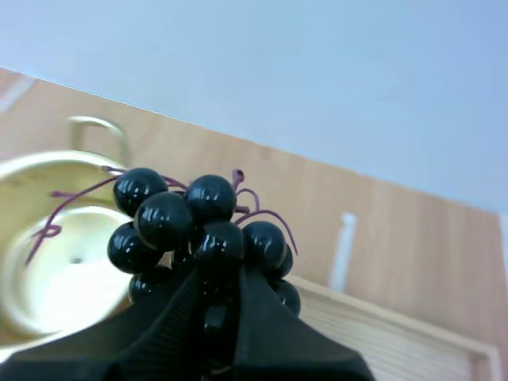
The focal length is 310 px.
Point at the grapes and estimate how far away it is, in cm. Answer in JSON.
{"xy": [186, 218], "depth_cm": 11.1}
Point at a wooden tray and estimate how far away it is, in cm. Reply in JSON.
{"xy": [396, 337], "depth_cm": 25.3}
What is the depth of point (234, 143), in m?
0.363
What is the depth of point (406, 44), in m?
0.218
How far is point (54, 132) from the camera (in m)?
0.363
